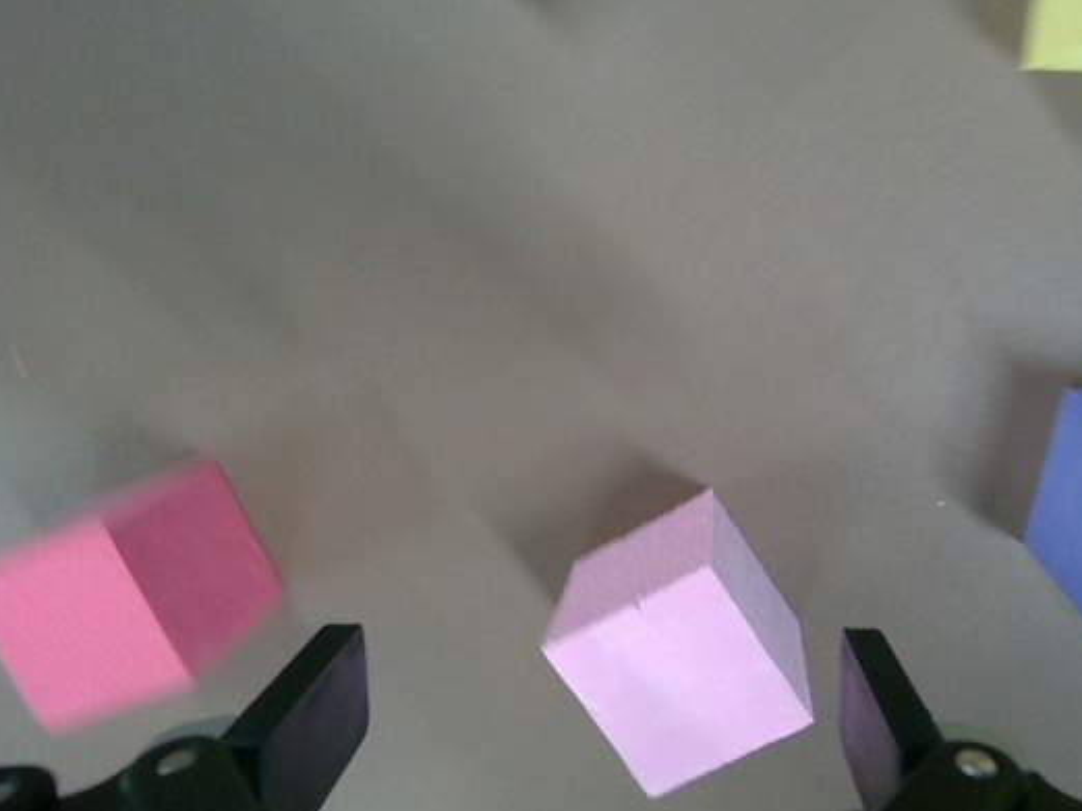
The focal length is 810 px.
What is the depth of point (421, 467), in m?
0.299
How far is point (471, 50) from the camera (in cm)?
26.3
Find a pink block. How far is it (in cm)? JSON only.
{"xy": [672, 635], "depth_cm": 23.2}
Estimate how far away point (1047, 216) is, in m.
0.261
